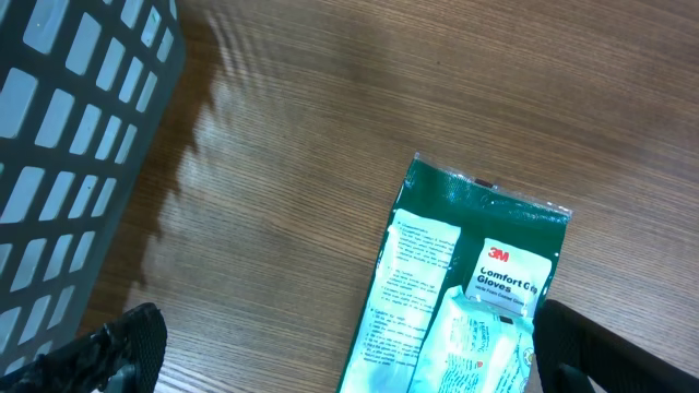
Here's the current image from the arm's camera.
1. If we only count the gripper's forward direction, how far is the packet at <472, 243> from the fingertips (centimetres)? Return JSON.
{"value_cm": 15.7}
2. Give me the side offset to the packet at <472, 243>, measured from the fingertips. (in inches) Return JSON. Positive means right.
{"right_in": 3.7}
